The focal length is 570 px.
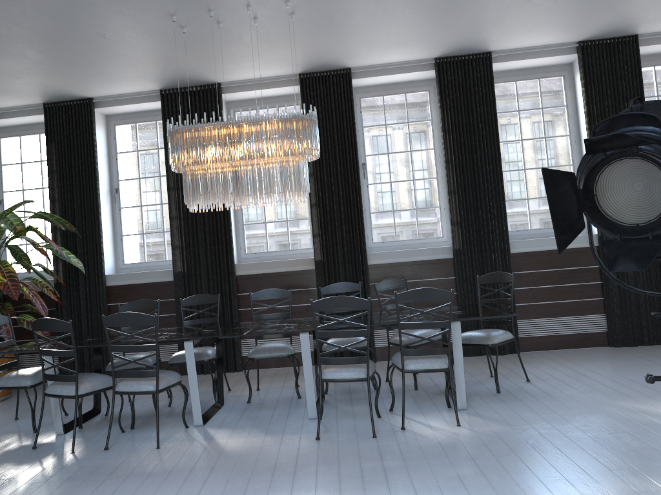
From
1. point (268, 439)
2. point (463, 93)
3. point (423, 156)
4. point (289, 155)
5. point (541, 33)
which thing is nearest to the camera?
point (268, 439)

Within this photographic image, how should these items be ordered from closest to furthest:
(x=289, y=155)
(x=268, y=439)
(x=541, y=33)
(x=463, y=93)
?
(x=268, y=439)
(x=289, y=155)
(x=541, y=33)
(x=463, y=93)

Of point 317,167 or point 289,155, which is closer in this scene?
point 289,155

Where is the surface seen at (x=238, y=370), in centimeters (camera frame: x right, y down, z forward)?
(-104, 164, 644)

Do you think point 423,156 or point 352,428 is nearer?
point 352,428

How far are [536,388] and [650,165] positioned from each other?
3.73 metres

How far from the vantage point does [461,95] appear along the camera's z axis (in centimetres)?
630

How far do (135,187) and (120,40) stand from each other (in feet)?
7.71

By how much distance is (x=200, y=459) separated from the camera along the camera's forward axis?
364 centimetres

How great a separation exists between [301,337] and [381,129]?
3340 mm

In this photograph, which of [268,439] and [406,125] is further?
[406,125]

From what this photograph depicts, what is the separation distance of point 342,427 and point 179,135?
267 cm

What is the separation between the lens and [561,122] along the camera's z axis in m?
6.61

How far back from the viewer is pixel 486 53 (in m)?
6.28

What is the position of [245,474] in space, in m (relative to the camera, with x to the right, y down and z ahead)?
(-0.49, 1.46, 3.33)

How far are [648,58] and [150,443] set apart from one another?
648 cm

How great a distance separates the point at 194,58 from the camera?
18.9ft

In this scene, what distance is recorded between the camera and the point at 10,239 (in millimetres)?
6105

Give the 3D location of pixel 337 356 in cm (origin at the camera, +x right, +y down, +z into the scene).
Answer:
(7, 146, 632)

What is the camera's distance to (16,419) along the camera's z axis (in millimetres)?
5057

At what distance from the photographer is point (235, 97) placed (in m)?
6.83

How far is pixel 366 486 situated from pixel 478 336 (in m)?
2.10

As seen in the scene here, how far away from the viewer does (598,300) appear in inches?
242
